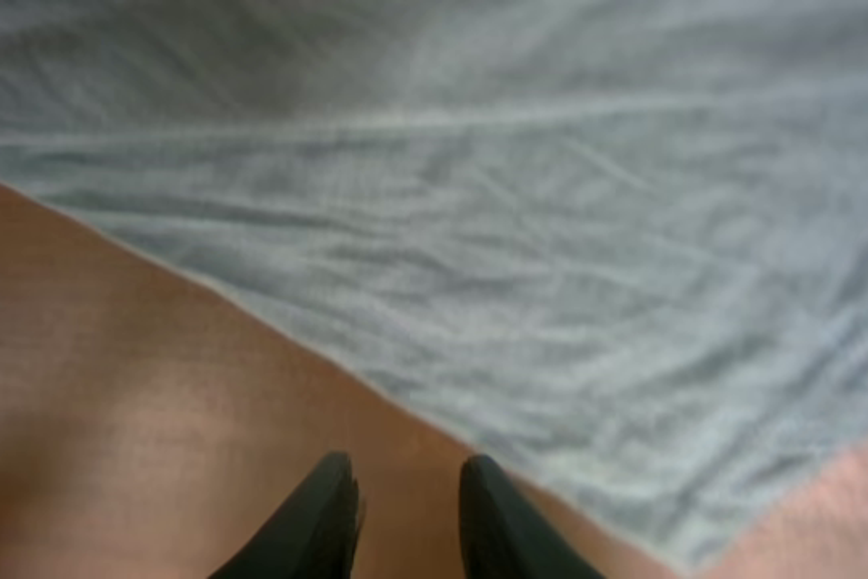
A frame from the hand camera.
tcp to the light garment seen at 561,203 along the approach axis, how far 10.0 cm.
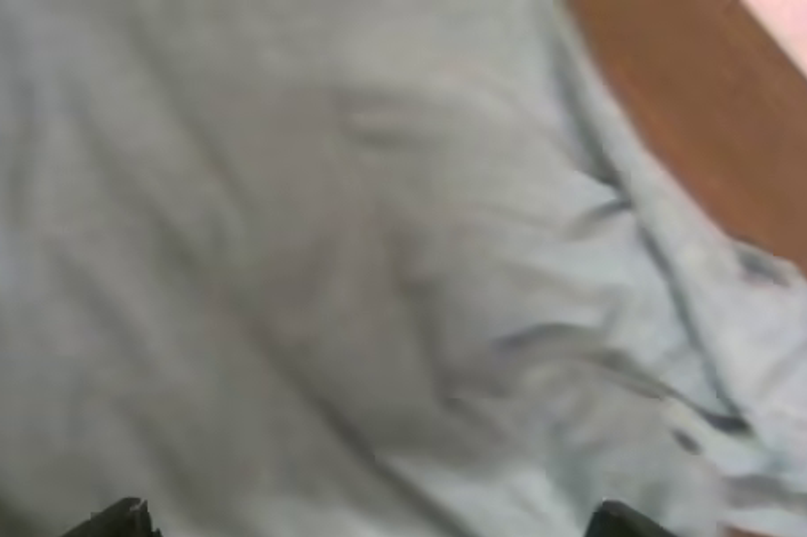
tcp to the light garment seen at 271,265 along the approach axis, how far 7.3 cm.
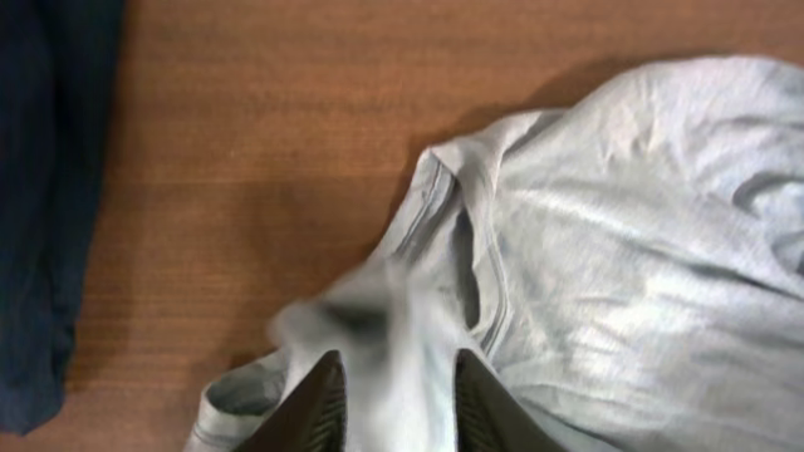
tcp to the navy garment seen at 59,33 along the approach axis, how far 14.4 cm.
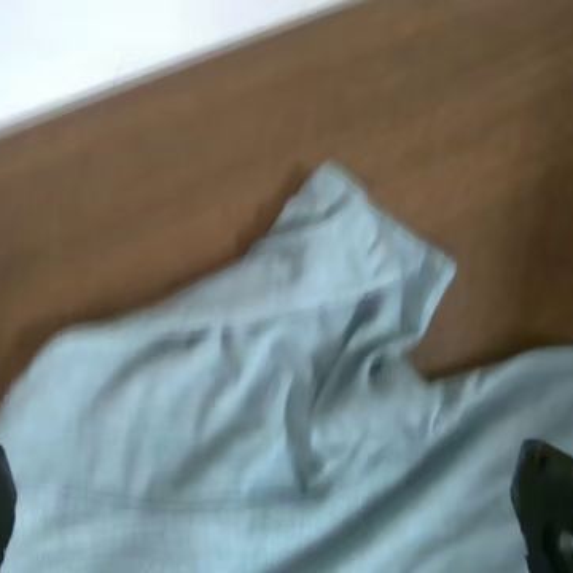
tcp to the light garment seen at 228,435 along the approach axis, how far 11.7 cm.
